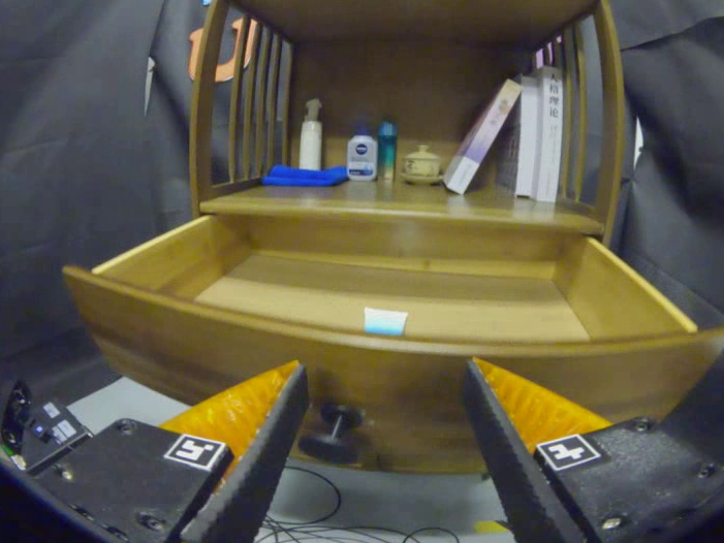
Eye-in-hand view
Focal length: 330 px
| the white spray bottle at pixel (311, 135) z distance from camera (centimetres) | 64.7 |
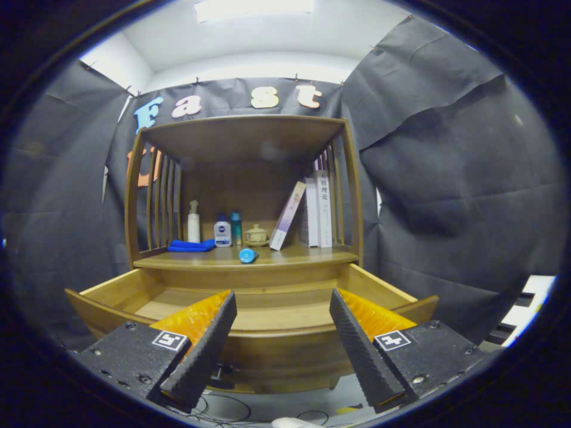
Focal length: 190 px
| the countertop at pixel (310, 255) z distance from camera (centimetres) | 46.7 |
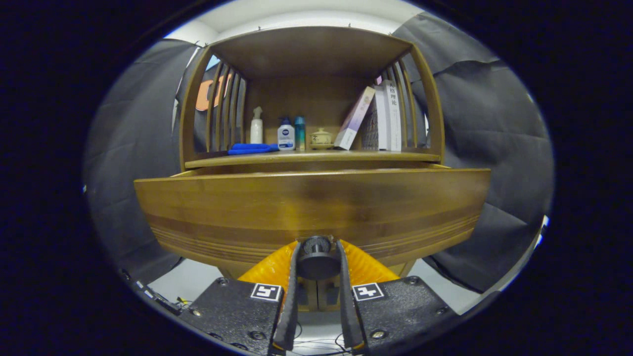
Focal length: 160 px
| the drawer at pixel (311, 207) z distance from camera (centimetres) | 13.2 |
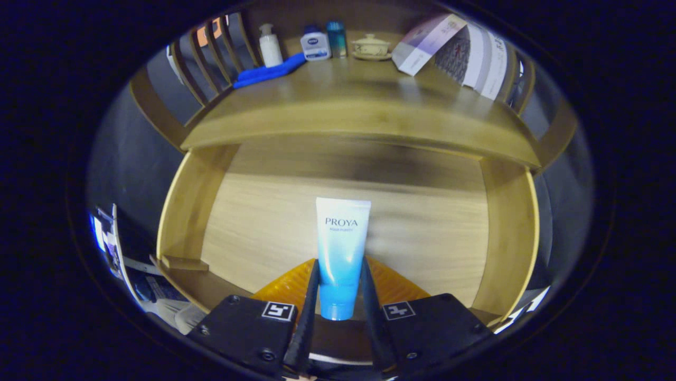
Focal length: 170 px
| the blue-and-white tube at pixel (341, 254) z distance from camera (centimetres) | 12.6 |
